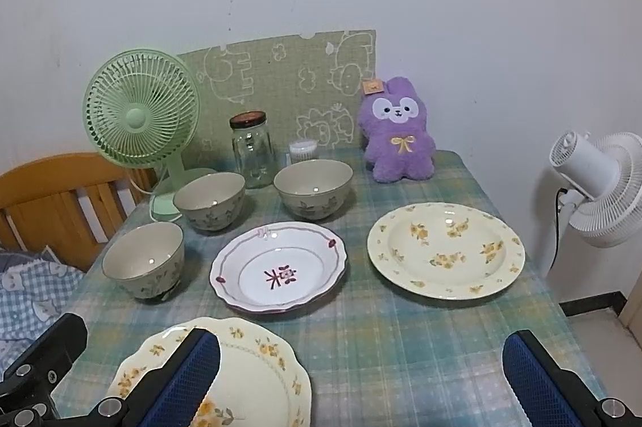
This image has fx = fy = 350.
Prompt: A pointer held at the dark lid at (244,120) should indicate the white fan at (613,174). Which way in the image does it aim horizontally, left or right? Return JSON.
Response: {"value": "right"}

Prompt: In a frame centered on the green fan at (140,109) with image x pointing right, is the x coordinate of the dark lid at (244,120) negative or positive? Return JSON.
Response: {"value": "positive"}

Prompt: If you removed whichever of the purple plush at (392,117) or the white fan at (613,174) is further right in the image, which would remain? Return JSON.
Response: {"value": "the purple plush"}

